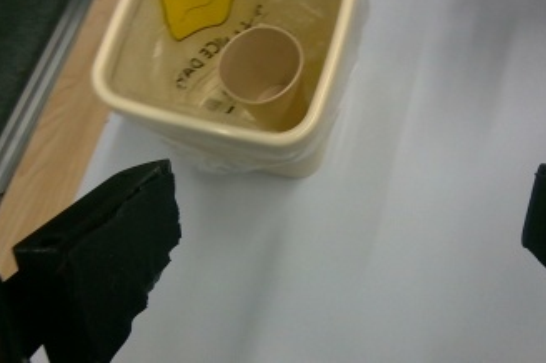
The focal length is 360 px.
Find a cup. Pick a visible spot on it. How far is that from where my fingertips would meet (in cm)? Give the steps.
Where the fingertips would meet: at (347, 187), depth ≈ 11.4 cm
Cup: at (260, 64), depth ≈ 34.4 cm
Forward = object depth − fingertip depth = 34.4 − 11.4 = 23.0 cm
Right of the fingertips ≈ -6.3 cm
Down from the fingertips ≈ -10.2 cm
Total distance = √(forward² + right² + down²) = √(23.0² + (-6.3)² + (-10.2)²) = 25.9 cm
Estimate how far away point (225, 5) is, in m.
0.320
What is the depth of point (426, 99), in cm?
37.4
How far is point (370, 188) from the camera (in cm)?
35.8
